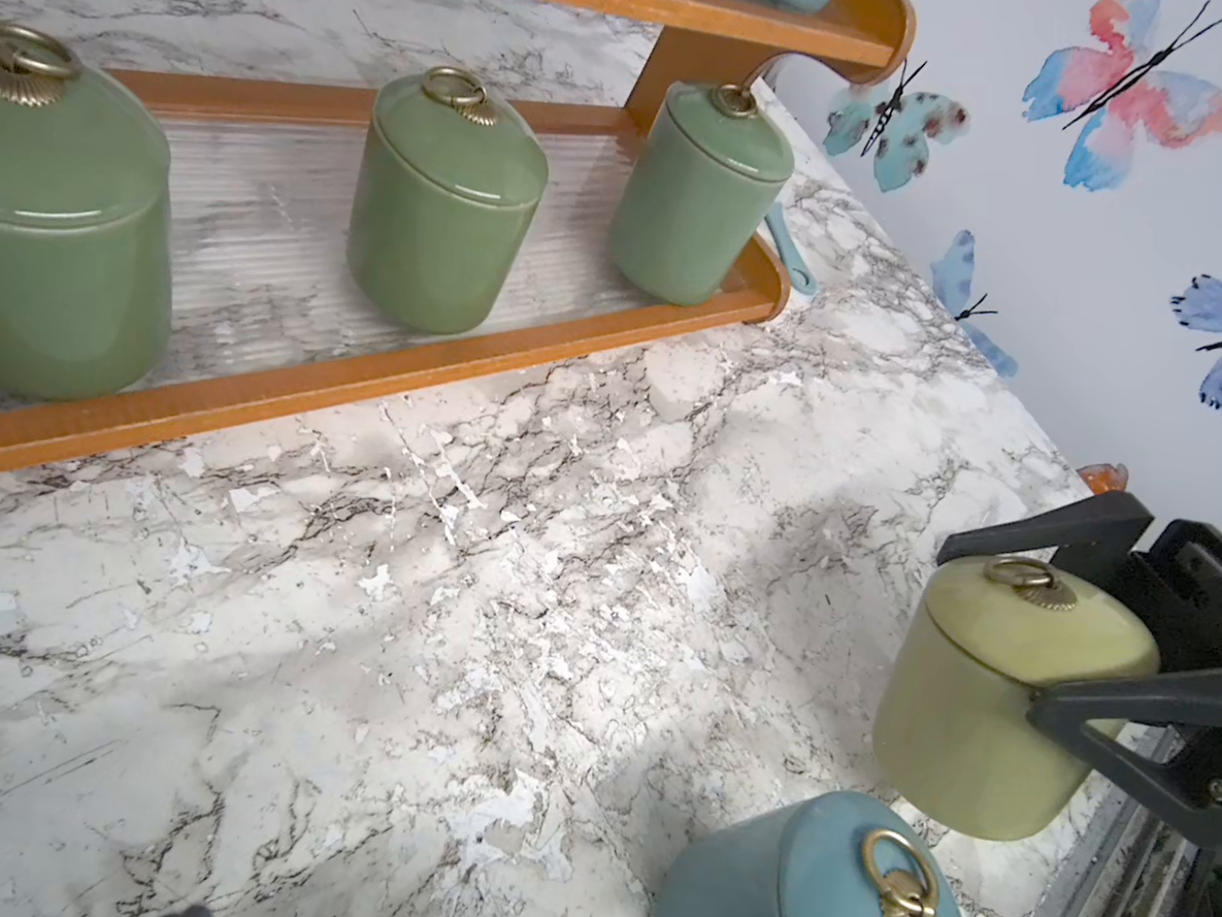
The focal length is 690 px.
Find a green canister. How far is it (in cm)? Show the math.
Pixel: (714, 166)
Endpoints: (637, 163), (761, 220)
Size in the image = sqrt((761 - 637)^2 + (220 - 163)^2) = 136 px
Actual size ≈ 7.5 cm
Distance = focal length * actual size / size in the image = 690 * 7.5 / 136 = 38.1 cm
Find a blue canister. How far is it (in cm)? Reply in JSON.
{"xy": [789, 892], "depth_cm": 20.4}
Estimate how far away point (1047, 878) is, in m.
0.361
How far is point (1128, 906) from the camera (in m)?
0.382
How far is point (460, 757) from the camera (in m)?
0.261
